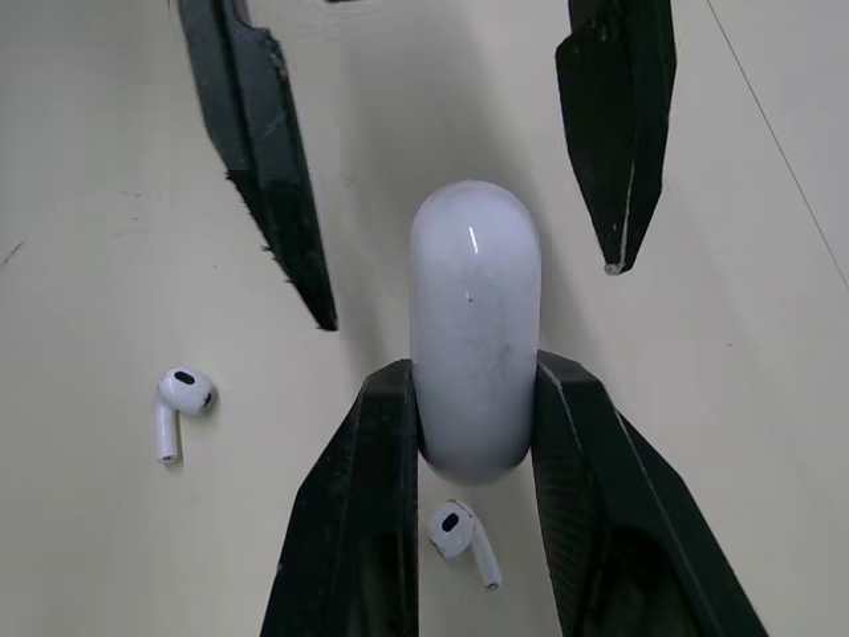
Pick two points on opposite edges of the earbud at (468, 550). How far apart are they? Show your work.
Physical size ≈ 3.0 cm
Opposite edges: (439, 507), (493, 588)
Size in pixels = √((493 - 439)² + (588 - 507)²) = 97 px
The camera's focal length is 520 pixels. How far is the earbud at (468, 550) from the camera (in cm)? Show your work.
Distance from the camera = focal length × physical size / size in pixels = 520 × 3.0 / 97 = 16.1 cm
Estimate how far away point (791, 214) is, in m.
0.252
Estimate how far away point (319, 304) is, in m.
0.090
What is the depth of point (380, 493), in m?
0.064
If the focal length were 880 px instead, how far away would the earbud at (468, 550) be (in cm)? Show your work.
Distance from the camera = focal length × physical size / size in pixels = 880 × 3.0 / 97 = 27.2 cm
